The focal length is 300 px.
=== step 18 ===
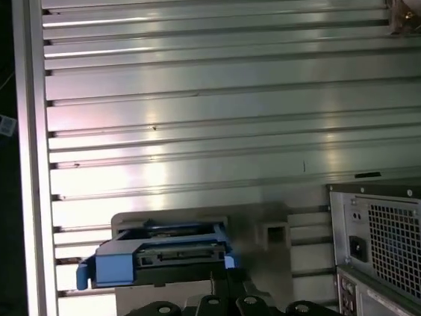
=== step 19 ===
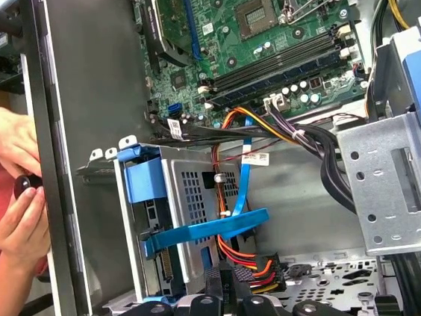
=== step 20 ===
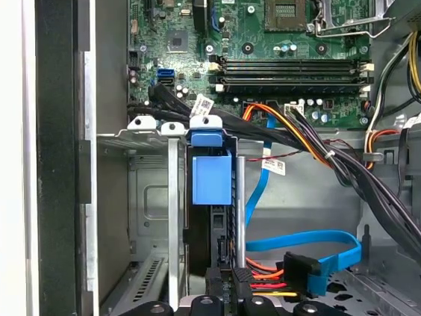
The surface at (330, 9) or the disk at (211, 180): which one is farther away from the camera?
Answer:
The surface at (330, 9).
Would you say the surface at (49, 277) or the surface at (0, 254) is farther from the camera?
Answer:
The surface at (0, 254).
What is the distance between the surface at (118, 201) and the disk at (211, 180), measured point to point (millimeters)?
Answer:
Approx. 137 millimeters.
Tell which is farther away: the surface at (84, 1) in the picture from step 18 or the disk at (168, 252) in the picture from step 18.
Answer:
The surface at (84, 1) in the picture from step 18.
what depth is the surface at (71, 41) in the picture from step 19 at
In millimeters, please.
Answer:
Approx. 278 millimeters.
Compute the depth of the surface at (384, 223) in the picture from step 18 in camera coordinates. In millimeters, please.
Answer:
Approx. 281 millimeters.
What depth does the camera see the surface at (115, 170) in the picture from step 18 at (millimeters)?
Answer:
Approx. 372 millimeters.
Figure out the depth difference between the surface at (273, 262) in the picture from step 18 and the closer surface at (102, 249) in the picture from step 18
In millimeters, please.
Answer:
Approx. 131 millimeters.
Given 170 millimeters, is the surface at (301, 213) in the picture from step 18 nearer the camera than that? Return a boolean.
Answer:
False
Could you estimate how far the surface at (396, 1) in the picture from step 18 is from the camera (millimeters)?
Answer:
Approx. 388 millimeters.
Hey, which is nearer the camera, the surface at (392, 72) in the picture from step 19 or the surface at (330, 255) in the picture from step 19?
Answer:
The surface at (392, 72) in the picture from step 19.
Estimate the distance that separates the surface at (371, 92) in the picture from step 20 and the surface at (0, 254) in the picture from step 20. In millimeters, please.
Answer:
Approx. 433 millimeters.
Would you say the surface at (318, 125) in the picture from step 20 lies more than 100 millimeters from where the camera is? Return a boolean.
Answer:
True
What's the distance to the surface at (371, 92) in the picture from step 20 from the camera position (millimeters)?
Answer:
Approx. 310 millimeters.
